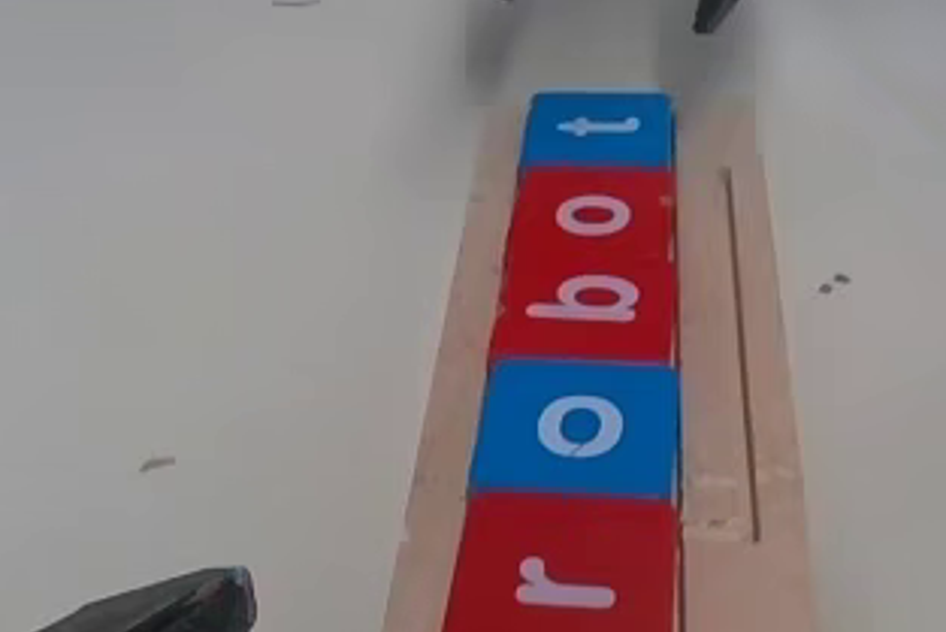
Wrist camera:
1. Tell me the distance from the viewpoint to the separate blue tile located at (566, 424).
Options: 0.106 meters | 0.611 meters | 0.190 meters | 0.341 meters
0.190 meters
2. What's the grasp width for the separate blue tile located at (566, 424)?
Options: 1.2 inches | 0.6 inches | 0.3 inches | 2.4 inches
1.2 inches
